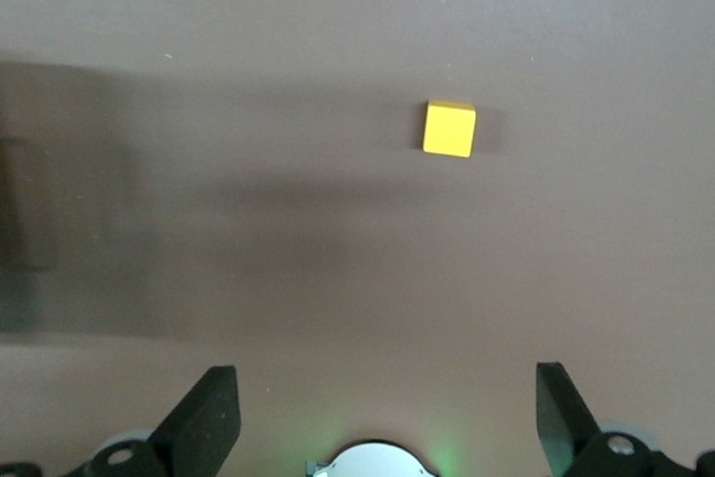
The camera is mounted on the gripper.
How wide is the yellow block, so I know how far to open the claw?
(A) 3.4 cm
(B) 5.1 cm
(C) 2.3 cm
(B) 5.1 cm
